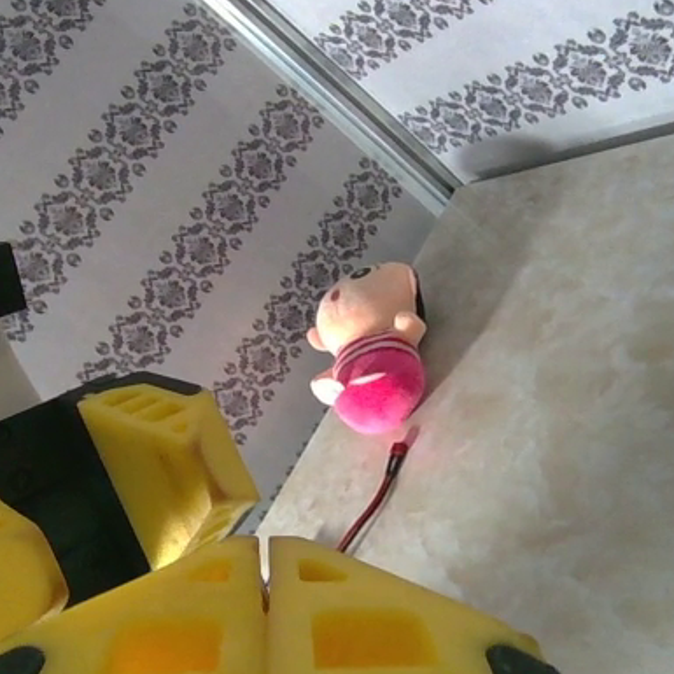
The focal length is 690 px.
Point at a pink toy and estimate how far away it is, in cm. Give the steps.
Position in the image: (370, 324)
Endpoints: (367, 268), (367, 433)
Size in pixels = 433 - 268 = 165 px
Real size ≈ 16.0 cm
Distance from the camera = focal length × real size / size in pixels = 690 × 16.0 / 165 = 66.9 cm
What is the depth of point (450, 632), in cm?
6.6
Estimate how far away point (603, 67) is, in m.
0.573
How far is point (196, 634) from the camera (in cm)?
7.0
